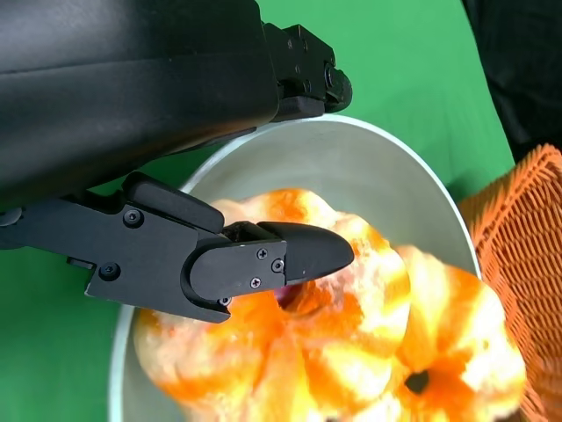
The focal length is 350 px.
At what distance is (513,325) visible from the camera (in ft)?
1.194

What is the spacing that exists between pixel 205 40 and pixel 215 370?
0.101 meters

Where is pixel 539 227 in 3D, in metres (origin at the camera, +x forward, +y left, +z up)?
(0.333, -0.247, -0.015)

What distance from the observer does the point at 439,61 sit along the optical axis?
14.52 inches

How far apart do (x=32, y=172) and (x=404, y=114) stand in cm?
32.4

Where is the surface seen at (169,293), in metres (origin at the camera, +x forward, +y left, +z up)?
(0.100, 0.034, -0.024)

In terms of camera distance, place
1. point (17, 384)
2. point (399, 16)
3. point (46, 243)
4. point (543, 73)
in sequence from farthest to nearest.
point (543, 73) → point (399, 16) → point (17, 384) → point (46, 243)

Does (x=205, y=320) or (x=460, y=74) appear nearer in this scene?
(x=205, y=320)

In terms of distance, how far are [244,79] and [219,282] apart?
0.060m

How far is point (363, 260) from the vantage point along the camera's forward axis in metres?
0.158

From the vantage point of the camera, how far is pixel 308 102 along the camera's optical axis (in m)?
0.142

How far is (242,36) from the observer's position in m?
0.091

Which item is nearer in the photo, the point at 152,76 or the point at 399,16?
the point at 152,76

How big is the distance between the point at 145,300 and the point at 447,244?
0.182 meters

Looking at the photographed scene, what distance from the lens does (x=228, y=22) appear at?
8.7 centimetres

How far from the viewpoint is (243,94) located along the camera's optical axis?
3.58 inches

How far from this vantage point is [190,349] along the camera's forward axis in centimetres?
11.6

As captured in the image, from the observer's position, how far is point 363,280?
153 mm

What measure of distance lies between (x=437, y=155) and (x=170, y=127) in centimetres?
33.3

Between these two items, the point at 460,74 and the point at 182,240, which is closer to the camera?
the point at 182,240

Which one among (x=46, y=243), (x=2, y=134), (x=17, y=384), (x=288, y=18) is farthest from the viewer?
(x=288, y=18)

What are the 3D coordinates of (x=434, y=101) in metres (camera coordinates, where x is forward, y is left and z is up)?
(0.357, -0.153, 0.115)

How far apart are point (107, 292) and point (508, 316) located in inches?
15.77
